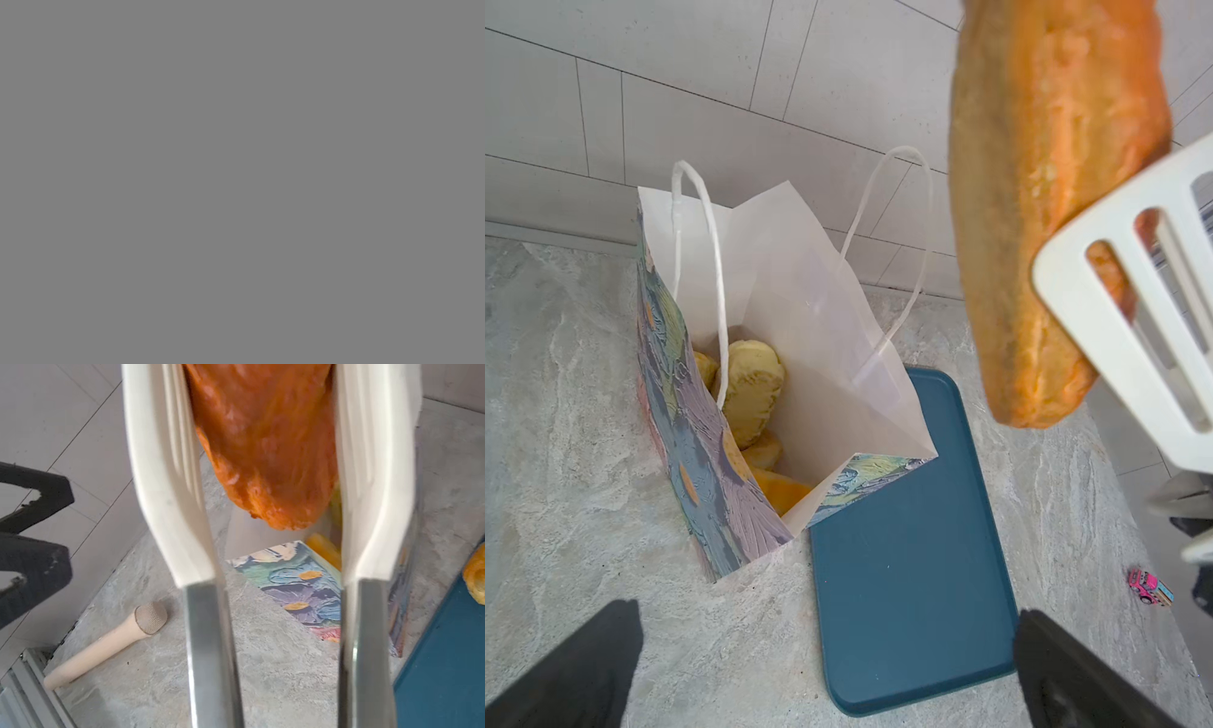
> Estimate how far from the lens the spot at pixel [93, 688] is. Answer in m.
About 0.605 meters.
> Report the depth value at the spot at pixel [404, 432]. Answer in m.
Somewhere near 0.066 meters.
> How much more remote from the camera is the spot at pixel [95, 650] than the spot at pixel [459, 453] in m?
Close to 0.134 meters.
> Quick one: the spot at pixel [291, 566] or the spot at pixel [462, 391], which is farther out from the camera?
The farther one is the spot at pixel [462, 391].
> Less than 0.1 meters from the camera: is that where the spot at pixel [150, 482] is?
Yep.
> how far is the spot at pixel [93, 688] from the spot at pixel [459, 453] in real life
Answer in m.
Just about 0.671 meters.
> need distance the spot at pixel [404, 432] to the spot at pixel [462, 391]
Answer in m.
I'd say 0.553 meters.
> What's the length of the vector from the spot at pixel [95, 650] to the spot at pixel [291, 566] in m?
Close to 0.460 meters.
